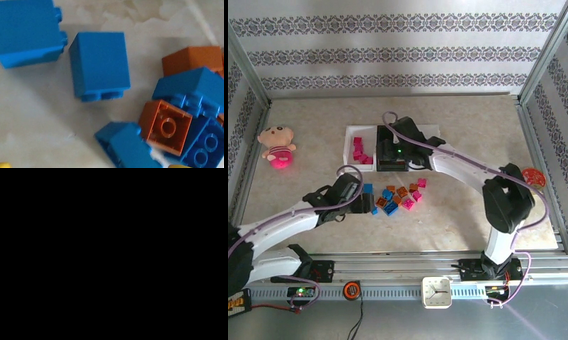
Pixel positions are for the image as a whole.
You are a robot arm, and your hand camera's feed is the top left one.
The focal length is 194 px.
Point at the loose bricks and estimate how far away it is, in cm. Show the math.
Location: (100, 65)
Opposite edges: (95, 32), (103, 99)
Apparent size = √((103 − 95)² + (99 − 32)²) = 67 px
Real size ≈ 4.6 cm
Depth = focal length × real size / apparent size = 194 × 4.6 / 67 = 13.3 cm
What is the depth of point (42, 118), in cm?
14.1
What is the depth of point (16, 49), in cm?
10.8
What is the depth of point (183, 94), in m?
0.132
